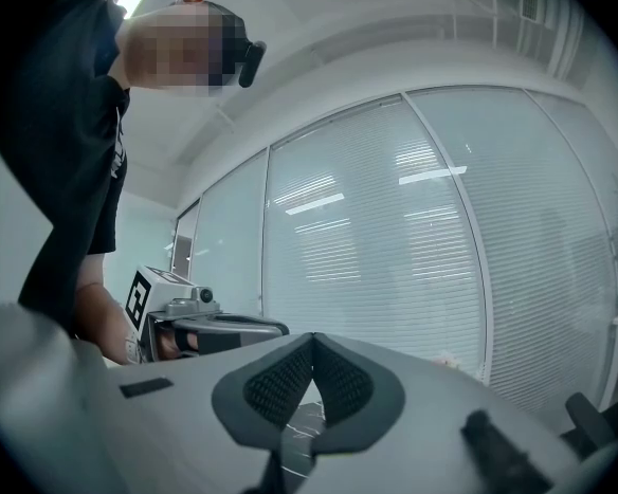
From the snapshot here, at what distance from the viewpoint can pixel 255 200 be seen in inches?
44.87

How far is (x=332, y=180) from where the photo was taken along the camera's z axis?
2.842ft

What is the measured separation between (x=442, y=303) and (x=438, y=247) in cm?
22.8

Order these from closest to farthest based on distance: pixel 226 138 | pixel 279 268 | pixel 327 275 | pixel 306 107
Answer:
pixel 327 275 < pixel 279 268 < pixel 306 107 < pixel 226 138

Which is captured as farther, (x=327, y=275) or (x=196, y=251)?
(x=196, y=251)

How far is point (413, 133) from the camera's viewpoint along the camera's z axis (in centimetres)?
68.8

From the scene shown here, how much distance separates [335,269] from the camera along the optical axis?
747 millimetres

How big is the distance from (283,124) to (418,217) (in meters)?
1.34

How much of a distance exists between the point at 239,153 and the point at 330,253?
146.0cm

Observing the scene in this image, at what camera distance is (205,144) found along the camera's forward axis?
6.934 feet

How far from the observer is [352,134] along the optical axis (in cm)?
88.5

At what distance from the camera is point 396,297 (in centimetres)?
59.6

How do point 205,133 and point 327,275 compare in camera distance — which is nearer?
point 327,275

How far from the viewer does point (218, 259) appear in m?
1.22

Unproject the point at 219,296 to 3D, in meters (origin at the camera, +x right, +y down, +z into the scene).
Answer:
(-0.703, 0.385, 1.126)

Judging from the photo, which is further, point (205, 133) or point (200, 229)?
point (205, 133)

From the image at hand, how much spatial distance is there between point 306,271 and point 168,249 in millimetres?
2423

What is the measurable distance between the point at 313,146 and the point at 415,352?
51.13 inches

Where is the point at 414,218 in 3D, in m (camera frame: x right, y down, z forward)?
(0.461, -0.129, 0.623)

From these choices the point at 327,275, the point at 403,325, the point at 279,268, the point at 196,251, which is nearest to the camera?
the point at 403,325

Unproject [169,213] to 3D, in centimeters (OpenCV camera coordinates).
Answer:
(-221.4, -56.2, 206.4)

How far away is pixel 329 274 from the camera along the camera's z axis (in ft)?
2.49

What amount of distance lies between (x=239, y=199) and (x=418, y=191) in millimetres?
1249
